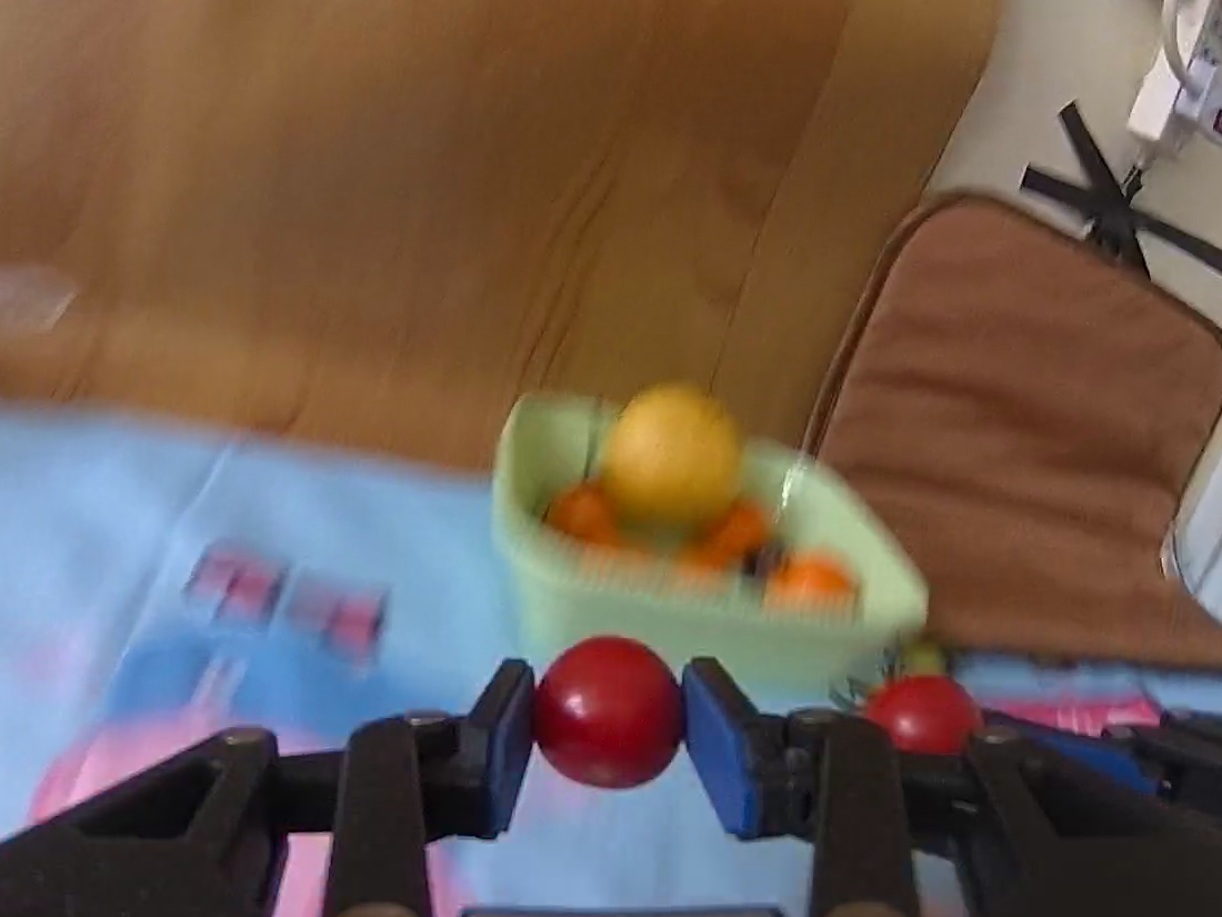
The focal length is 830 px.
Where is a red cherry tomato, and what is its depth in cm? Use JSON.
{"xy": [606, 710], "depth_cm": 14.2}
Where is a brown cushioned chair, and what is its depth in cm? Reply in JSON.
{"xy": [1033, 434], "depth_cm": 53.1}
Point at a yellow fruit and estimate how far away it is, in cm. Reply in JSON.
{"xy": [672, 450], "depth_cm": 38.3}
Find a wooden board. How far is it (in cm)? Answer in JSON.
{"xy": [378, 56], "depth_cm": 36.3}
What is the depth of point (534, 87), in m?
0.383
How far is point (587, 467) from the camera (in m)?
0.431
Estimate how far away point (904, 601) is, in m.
0.328
